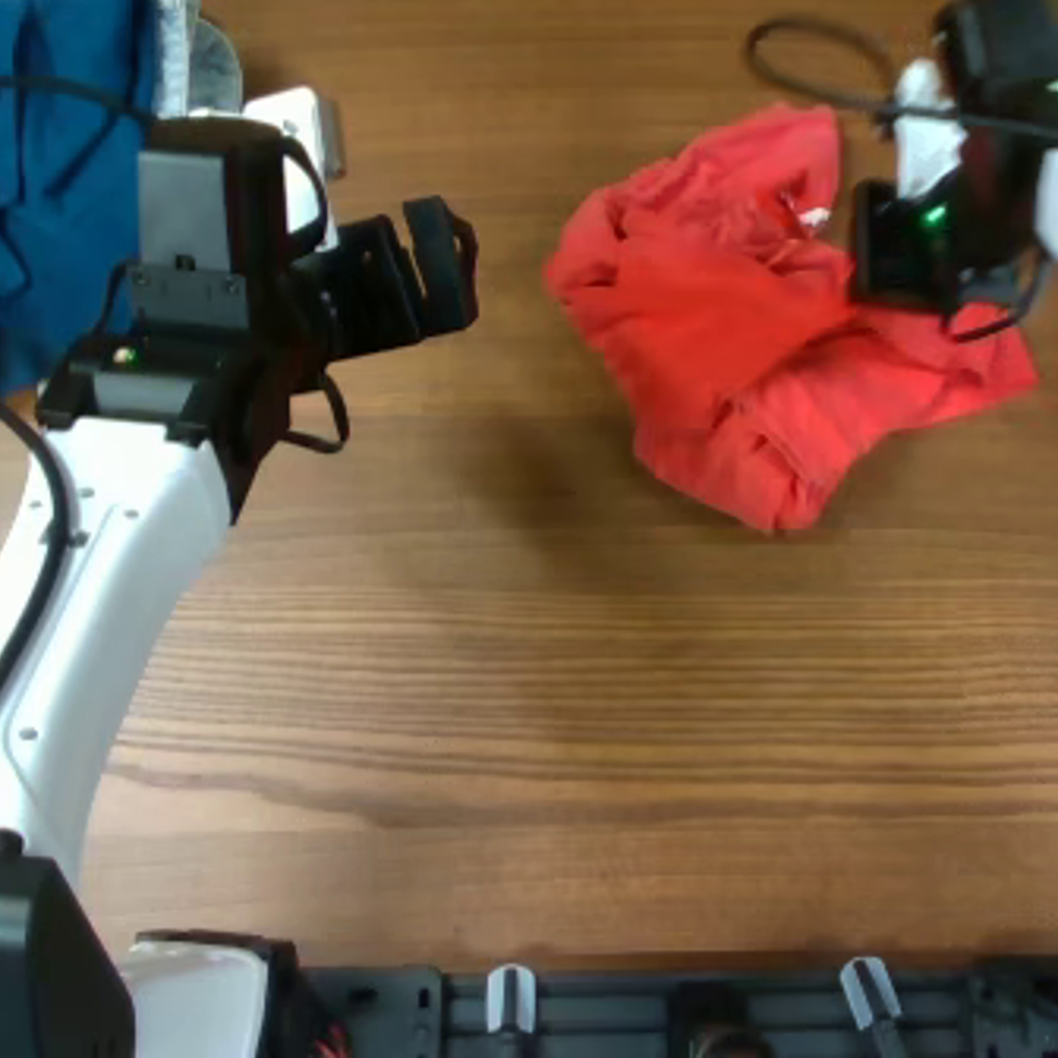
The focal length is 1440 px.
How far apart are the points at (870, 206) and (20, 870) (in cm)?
56.3
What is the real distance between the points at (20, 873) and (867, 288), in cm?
53.9
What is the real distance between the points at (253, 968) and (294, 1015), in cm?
4.9
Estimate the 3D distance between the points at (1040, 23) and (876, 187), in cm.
13.2
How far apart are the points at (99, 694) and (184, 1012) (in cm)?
19.0
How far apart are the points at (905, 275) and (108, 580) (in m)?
0.48
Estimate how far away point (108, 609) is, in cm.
48.3
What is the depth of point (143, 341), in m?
0.57
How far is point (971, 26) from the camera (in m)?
0.73
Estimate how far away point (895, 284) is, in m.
0.80
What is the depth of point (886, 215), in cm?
80.5
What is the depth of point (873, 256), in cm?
79.7
